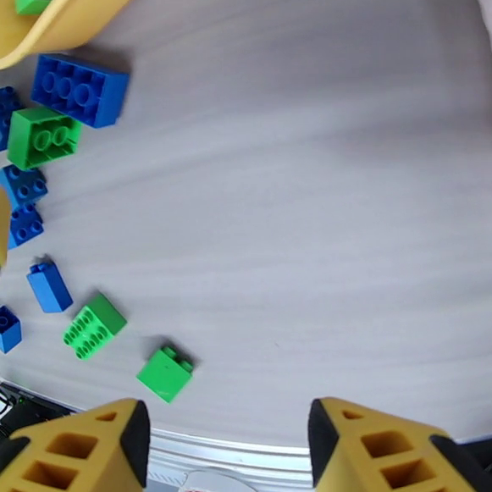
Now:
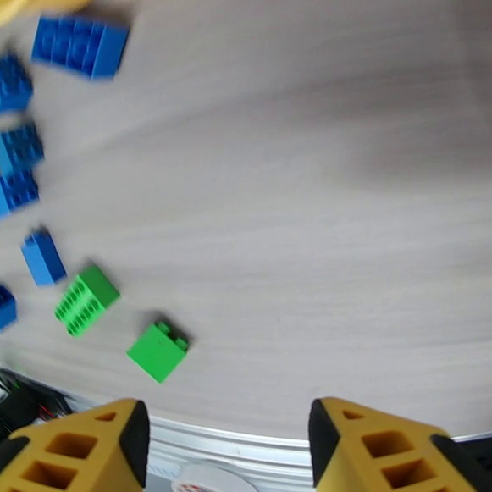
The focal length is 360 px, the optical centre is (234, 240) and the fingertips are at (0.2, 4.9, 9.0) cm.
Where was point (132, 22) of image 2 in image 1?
[132, 66]
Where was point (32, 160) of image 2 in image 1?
[36, 195]
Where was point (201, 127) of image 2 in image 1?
[201, 173]
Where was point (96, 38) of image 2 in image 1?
[97, 85]
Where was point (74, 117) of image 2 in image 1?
[78, 159]
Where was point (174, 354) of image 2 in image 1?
[180, 376]
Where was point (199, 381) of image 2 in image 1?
[203, 398]
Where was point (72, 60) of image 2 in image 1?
[74, 102]
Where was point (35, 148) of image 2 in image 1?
[38, 185]
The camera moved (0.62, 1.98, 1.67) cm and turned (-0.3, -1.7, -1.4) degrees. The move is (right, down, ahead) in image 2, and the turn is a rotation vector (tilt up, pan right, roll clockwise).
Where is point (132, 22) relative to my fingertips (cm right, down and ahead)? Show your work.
Same point in image 1: (132, 66)
Lens distortion: too large to triangulate
Depth by eye ≈ 16.5 cm
Right of the camera ≈ -5.7 cm
Down from the camera ≈ -12.2 cm
From the fingertips = (right, down, depth) - fingertips = (-5.7, -12.2, 16.5) - (0.2, 4.9, 9.0) = (-5.9, -17.1, 7.5) cm
If I closed now, would that point be between the fingertips? no
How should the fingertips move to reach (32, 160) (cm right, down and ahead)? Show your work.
Same point in image 1: (36, 195)
Lens distortion: too large to triangulate
Depth by eye ≈ 21.8 cm
Right of the camera ≈ -14.3 cm
Down from the camera ≈ -5.6 cm
From the fingertips = (right, down, depth) - fingertips = (-14.3, -5.6, 21.8) - (0.2, 4.9, 9.0) = (-14.5, -10.5, 12.8) cm
If I closed now, would that point be between the fingertips? no
